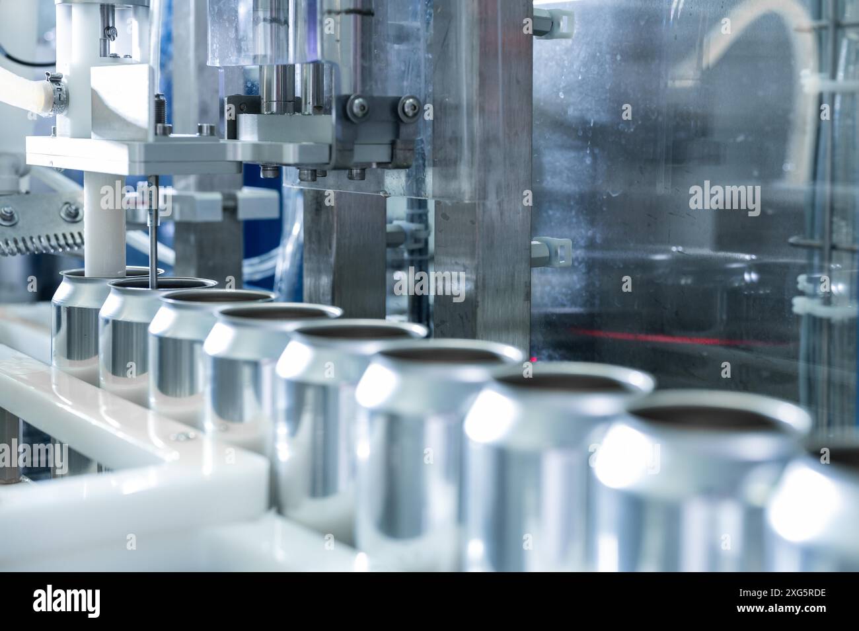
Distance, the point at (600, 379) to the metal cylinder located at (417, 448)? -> It comes to 0.069 m.
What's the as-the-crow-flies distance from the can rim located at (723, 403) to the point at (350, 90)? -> approx 0.265 m
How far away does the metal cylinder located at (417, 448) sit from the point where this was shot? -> Looks like 0.569 m.
